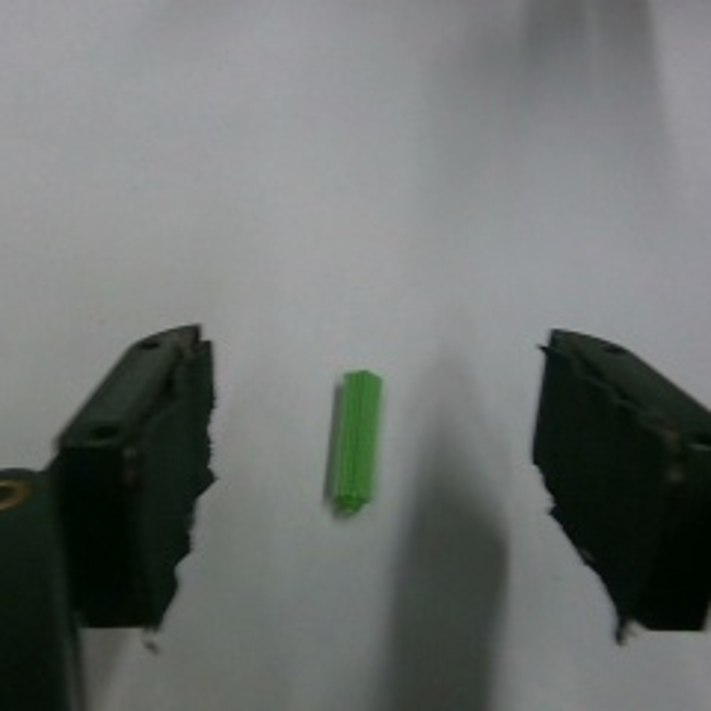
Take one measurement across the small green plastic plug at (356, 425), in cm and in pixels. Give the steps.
Real size ≈ 2.6 cm
Edges: (350, 511), (361, 372)
Size in the image = √((361 − 350)² + (511 − 372)²) = 139 px
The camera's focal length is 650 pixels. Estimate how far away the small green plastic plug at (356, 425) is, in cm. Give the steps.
Depth = focal length × real size / size in the image = 650 × 2.6 / 139 = 12.2 cm
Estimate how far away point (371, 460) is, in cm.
11.7
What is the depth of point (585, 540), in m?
0.085
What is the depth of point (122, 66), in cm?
15.7
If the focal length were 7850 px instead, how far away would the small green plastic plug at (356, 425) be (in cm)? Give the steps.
Depth = focal length × real size / size in the image = 7850 × 2.6 / 139 = 146.8 cm
